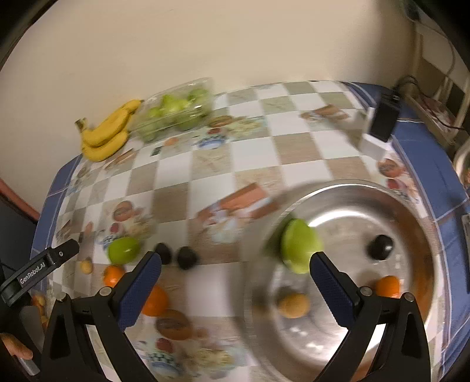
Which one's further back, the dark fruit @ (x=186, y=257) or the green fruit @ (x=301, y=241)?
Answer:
the dark fruit
